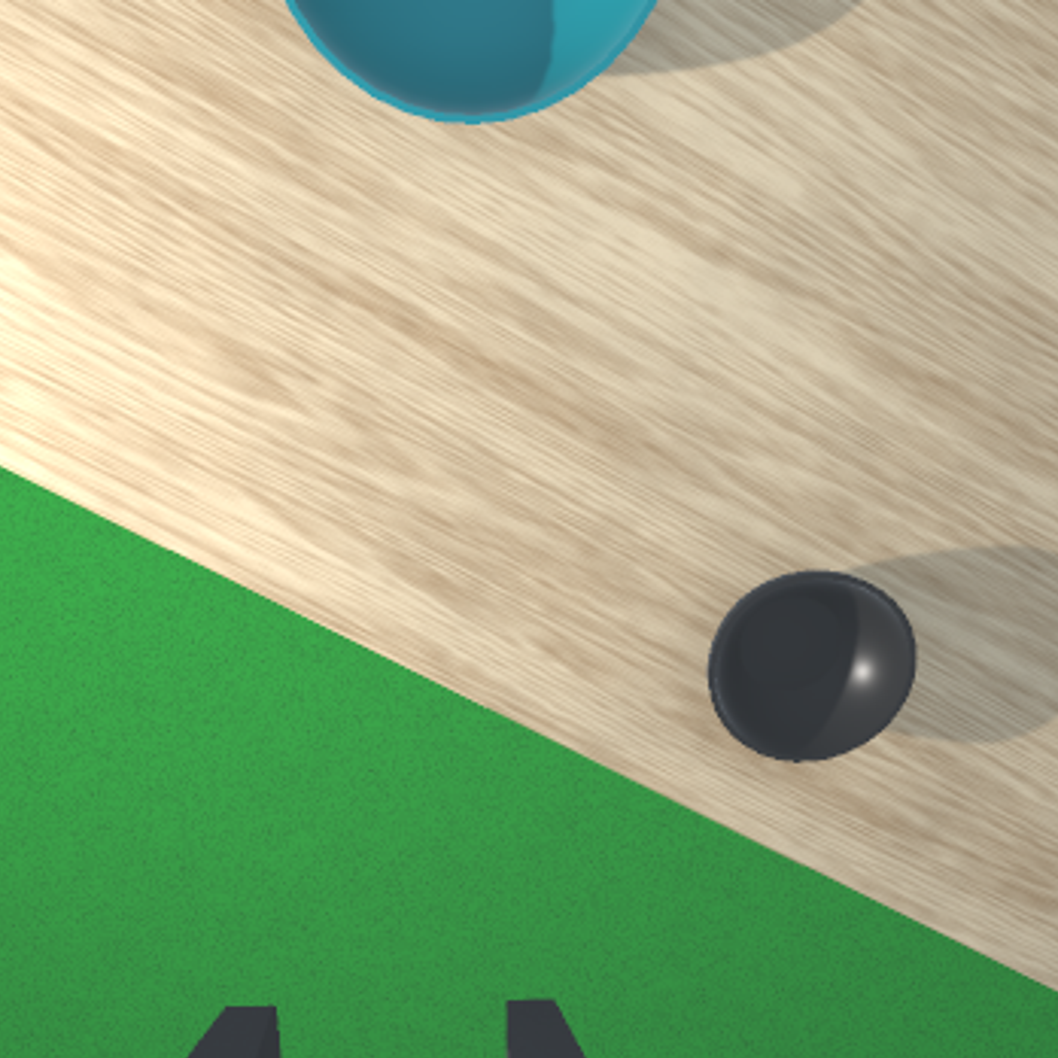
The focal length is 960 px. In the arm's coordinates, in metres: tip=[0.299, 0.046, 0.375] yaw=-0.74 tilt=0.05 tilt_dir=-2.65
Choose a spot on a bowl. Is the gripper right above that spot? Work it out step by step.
Bowl: at (810, 667)
Spot straight below the gripper: (452, 463)
Gap right in the image: about 0.168 m
Gap up in the image: about -0.101 m
Image right, in the arm's axes = (cos(yaw), sin(yaw)) = (cos(-0.74), sin(-0.74)) = (0.738, -0.674)
Image up, in the arm's axes = (-sin(yaw), cos(yaw)) = (0.674, 0.738)
Move = gap right * image right + gap up * image up = 0.168 * (0.738, -0.674) + (-0.101) * (0.674, 0.738) = (0.056, -0.188) m
Goal = tip + move = (0.299, 0.046) + (0.056, -0.188) = (0.355, -0.142) m
Distance to move = sqrt(0.056^2 + (-0.188)^2) = 0.196 m
Lined up (within 0.02 m)? 0.196 >= 0.02, so no
